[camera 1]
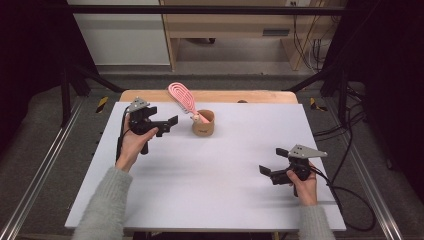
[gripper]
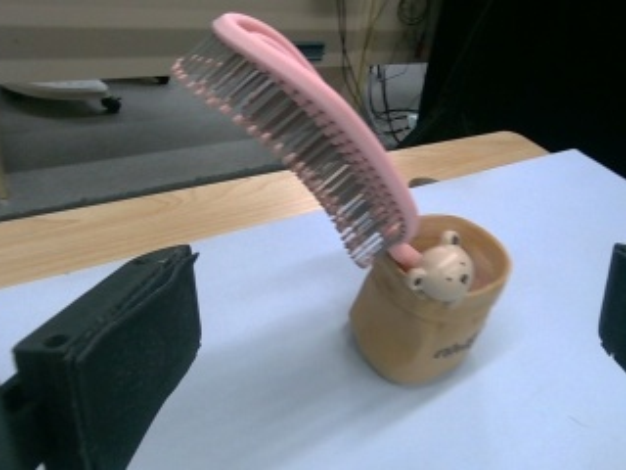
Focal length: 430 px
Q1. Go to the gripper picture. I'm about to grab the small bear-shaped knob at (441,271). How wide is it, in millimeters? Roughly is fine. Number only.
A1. 27

